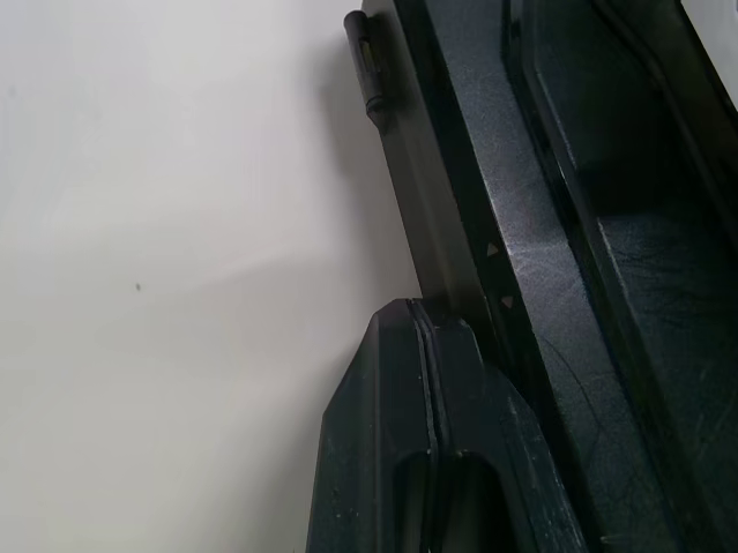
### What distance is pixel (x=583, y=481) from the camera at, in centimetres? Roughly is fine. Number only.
7

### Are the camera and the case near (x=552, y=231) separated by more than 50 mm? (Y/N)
Y

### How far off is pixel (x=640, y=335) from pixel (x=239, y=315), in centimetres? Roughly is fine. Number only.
8

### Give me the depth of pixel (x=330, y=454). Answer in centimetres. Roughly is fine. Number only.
6

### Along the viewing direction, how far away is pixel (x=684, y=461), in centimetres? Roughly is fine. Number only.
7

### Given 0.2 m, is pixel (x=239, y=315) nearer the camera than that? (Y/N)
Y

